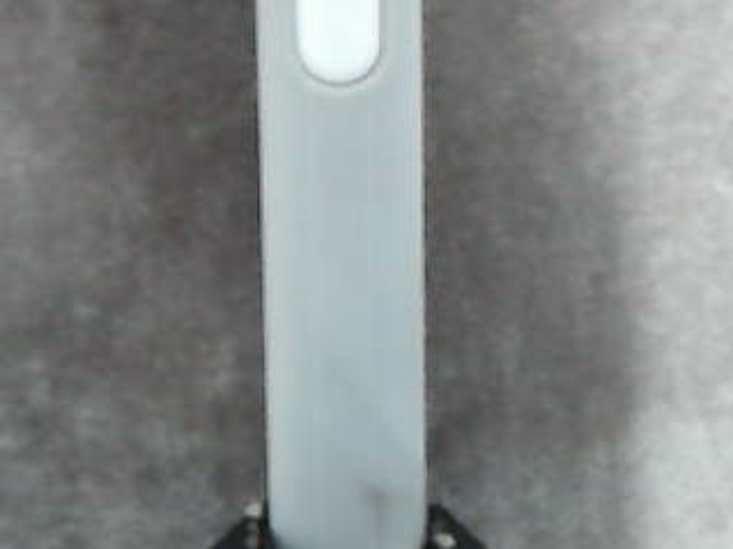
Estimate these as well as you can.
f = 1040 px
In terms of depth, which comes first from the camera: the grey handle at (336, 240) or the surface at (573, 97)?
The grey handle at (336, 240)

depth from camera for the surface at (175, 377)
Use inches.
About 5.3 inches

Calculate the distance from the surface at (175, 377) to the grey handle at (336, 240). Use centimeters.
About 3.3 centimeters

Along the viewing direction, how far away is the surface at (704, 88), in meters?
About 0.150 meters

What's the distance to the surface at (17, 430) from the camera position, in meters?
About 0.130 meters

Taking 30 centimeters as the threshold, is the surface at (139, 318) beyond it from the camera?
No

